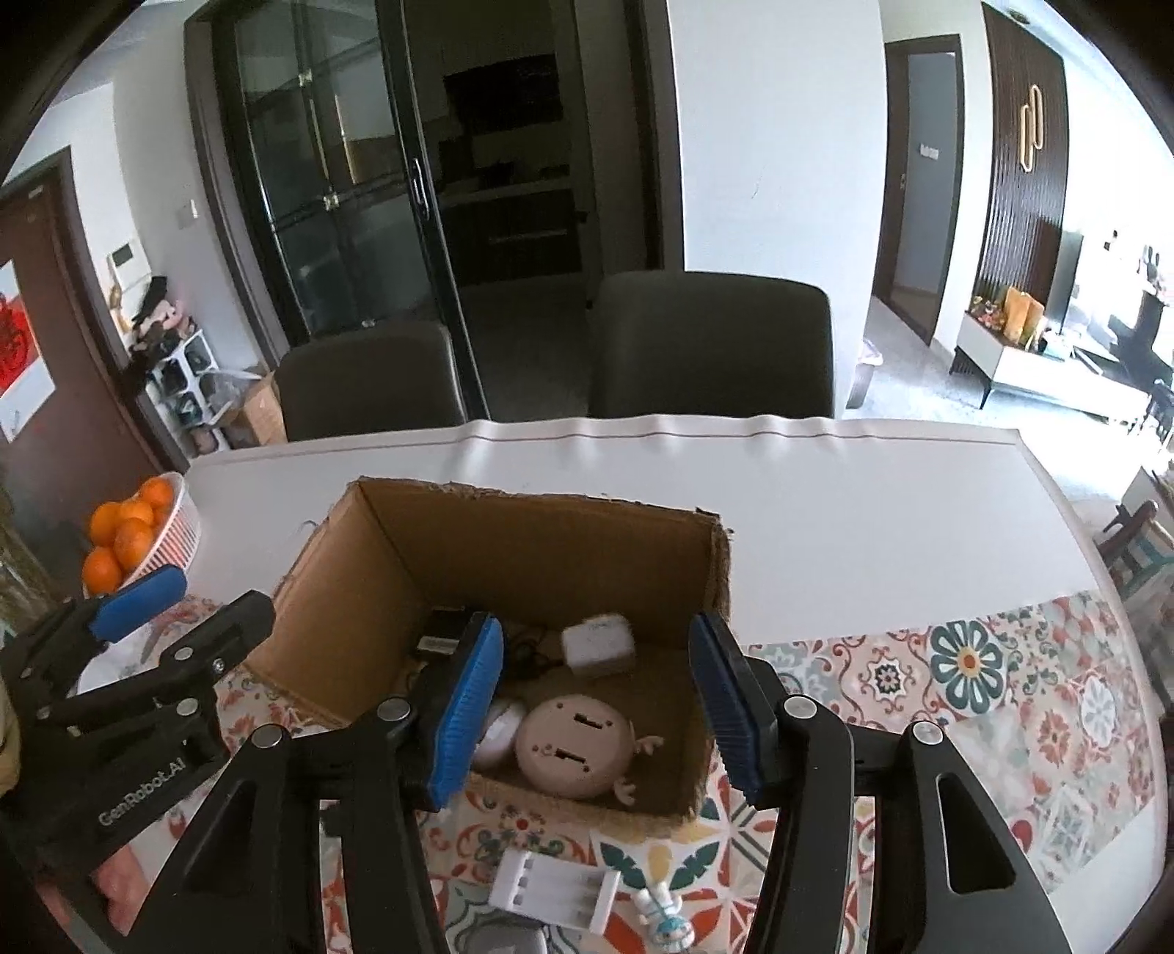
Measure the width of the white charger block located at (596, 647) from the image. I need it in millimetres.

It measures about 48 mm.

